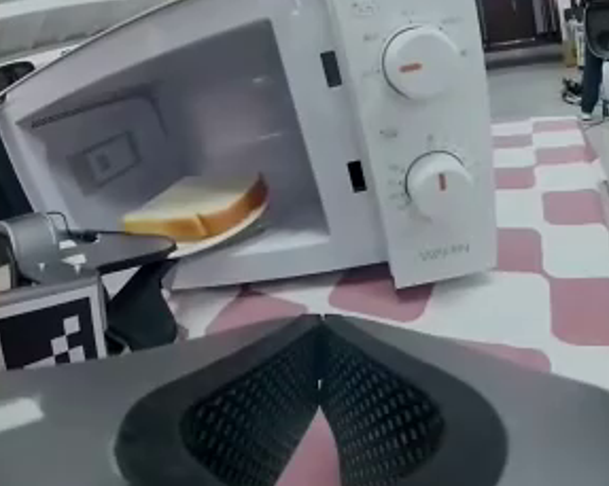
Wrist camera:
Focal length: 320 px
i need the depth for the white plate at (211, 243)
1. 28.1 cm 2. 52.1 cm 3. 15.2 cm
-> 1.
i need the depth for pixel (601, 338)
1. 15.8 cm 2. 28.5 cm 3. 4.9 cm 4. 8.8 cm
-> 1.
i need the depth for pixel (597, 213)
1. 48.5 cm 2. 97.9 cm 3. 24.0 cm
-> 3.
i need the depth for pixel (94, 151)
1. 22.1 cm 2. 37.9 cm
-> 2.
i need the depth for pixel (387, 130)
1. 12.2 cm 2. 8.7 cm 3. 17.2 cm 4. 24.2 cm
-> 3.
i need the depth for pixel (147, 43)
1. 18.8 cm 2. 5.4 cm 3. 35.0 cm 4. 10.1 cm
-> 1.
